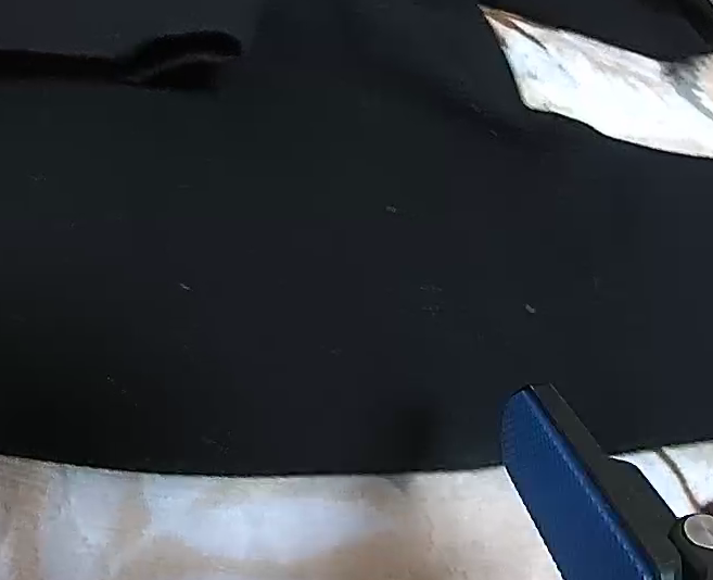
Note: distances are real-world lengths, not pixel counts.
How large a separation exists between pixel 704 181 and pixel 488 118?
0.325ft

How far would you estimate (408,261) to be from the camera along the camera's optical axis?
6.70 inches

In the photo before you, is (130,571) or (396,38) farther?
(396,38)

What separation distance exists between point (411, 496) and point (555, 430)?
49 mm

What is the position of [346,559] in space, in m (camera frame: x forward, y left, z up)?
(0.133, 0.000, -0.057)

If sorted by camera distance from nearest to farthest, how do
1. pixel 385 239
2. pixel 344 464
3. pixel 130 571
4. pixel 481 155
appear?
pixel 130 571
pixel 344 464
pixel 385 239
pixel 481 155

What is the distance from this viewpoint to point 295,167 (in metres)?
0.171

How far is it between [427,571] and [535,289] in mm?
81

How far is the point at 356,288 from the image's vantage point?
6.34 inches

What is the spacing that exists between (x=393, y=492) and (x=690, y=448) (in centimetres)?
9.2

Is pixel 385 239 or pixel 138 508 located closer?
pixel 138 508

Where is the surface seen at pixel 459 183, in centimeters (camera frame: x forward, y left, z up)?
(19.0, -3.0, 3.0)

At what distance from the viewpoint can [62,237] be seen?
141mm

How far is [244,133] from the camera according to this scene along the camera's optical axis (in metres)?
0.169

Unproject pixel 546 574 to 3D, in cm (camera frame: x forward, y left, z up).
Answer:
(14.3, -4.6, -6.7)

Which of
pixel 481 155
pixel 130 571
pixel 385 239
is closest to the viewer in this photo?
pixel 130 571

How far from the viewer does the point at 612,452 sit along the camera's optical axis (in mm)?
161

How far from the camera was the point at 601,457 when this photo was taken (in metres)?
0.098

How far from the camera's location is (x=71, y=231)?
0.142 meters

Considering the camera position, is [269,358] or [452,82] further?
[452,82]

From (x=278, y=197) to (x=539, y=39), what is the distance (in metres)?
0.161

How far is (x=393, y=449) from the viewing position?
0.146 metres
